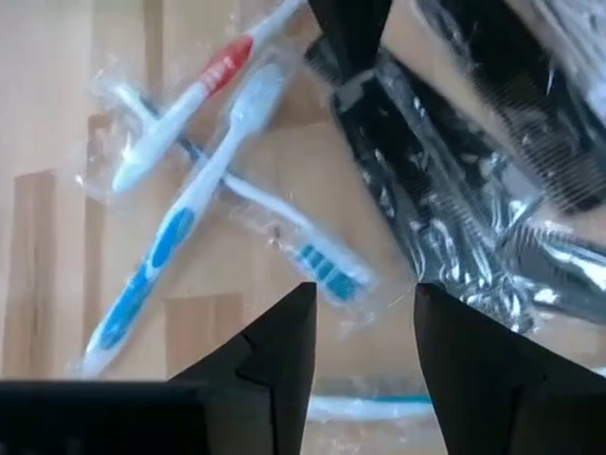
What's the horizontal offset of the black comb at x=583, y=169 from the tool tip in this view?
9.1 centimetres to the right
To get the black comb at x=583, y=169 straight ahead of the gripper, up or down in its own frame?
up
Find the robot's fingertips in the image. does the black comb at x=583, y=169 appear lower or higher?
higher
